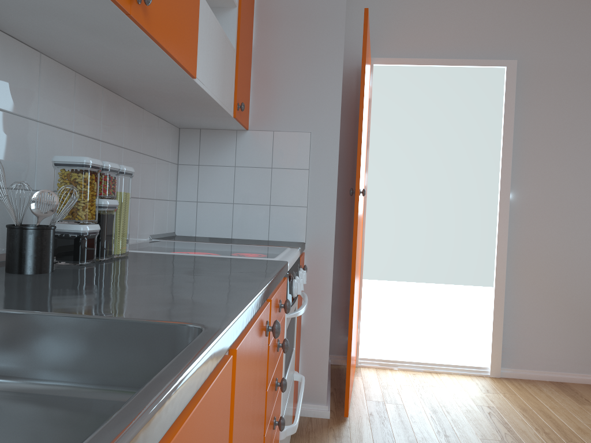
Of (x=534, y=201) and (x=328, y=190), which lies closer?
(x=328, y=190)

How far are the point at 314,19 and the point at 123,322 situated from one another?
2.20m

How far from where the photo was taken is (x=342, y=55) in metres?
2.53

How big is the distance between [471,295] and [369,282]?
2.98 metres

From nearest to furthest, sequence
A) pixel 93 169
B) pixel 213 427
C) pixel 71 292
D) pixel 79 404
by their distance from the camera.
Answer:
pixel 213 427, pixel 79 404, pixel 71 292, pixel 93 169

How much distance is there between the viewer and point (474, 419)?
2.61m

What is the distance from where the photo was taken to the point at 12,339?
704 millimetres

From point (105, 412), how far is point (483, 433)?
229 cm

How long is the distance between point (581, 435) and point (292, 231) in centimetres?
171

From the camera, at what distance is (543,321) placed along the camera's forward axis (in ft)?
10.9

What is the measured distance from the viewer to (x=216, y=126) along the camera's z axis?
251cm

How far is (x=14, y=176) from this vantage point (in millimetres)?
1287

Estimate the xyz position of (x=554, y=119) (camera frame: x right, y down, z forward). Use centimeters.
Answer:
(177, -62, 330)

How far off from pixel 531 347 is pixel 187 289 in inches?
121

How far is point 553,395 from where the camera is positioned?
303 centimetres

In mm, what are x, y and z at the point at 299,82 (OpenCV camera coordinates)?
(98, -666, 2550)

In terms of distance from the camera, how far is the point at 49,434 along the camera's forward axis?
1.91 ft

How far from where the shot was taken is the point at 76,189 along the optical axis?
1.22 metres

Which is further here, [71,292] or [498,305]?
[498,305]

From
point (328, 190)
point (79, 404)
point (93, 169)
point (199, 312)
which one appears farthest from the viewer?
point (328, 190)

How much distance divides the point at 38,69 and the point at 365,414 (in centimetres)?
216

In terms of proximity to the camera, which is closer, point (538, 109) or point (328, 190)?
point (328, 190)

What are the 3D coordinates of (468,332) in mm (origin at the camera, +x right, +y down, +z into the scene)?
(3493, 2168, 9492)
